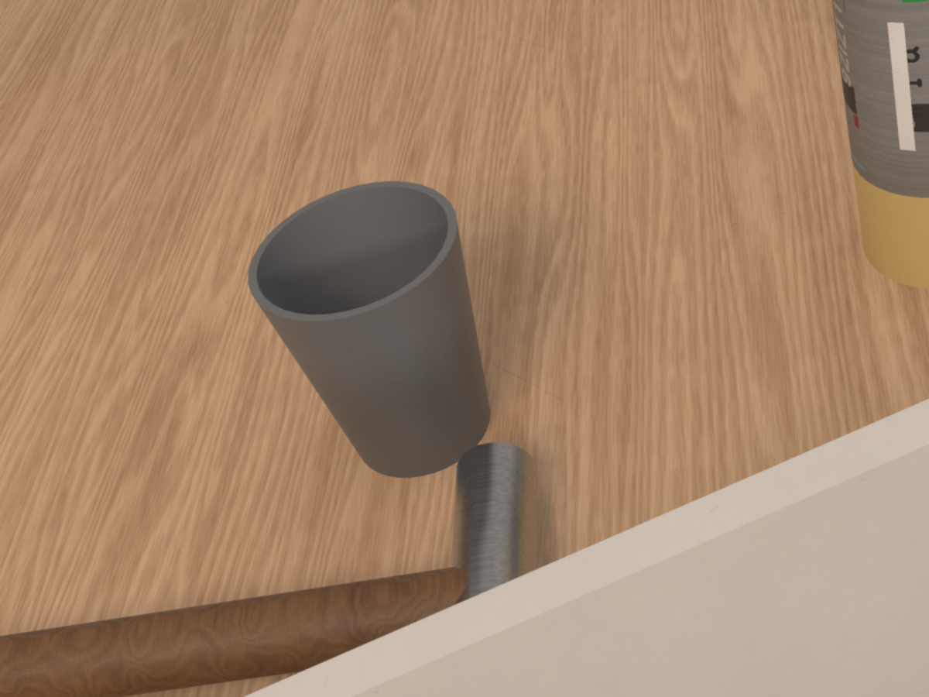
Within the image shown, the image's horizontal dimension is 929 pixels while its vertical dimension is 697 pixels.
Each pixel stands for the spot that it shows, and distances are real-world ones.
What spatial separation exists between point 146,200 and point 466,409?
0.266 meters

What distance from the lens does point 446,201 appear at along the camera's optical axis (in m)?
0.492

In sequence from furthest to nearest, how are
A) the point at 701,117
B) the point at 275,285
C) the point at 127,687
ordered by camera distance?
the point at 701,117
the point at 275,285
the point at 127,687

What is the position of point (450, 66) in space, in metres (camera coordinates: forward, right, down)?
(0.727, -0.007, -0.137)

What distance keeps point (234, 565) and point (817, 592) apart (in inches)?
9.51

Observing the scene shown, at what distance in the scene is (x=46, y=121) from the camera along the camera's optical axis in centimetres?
79.9

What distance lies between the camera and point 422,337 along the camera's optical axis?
476 mm

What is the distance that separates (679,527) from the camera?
313 mm

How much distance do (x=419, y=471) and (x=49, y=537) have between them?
5.61 inches

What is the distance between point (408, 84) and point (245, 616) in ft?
1.121

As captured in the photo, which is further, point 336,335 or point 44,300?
point 44,300

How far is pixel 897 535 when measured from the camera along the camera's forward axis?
325mm

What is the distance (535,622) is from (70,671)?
215 millimetres

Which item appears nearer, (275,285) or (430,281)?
(430,281)

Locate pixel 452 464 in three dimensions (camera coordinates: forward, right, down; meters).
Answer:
(0.520, -0.004, 0.040)

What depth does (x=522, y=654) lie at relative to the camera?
0.311 meters

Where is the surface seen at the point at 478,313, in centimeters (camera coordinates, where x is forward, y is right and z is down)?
(57.9, 0.5, -1.4)

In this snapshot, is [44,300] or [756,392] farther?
[44,300]

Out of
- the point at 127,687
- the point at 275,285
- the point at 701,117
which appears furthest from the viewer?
the point at 701,117

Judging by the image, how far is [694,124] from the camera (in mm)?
635

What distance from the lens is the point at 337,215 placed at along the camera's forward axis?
20.29 inches

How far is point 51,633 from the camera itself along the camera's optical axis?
0.476m

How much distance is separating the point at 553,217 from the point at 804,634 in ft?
0.996
